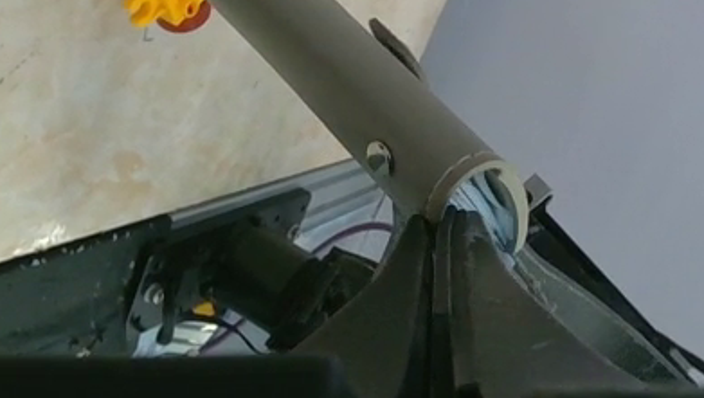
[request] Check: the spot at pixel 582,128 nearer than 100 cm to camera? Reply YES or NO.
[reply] YES.
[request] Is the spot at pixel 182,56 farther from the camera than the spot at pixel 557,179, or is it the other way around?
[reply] spot at pixel 557,179
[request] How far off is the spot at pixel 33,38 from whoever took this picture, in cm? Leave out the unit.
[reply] 33
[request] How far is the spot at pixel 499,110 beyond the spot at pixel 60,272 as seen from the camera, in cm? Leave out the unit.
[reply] 36
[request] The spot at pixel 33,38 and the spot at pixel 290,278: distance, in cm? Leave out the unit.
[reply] 26
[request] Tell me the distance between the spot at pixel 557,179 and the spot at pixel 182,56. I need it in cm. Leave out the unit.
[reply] 46
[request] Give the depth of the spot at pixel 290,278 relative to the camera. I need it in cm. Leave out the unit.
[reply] 54
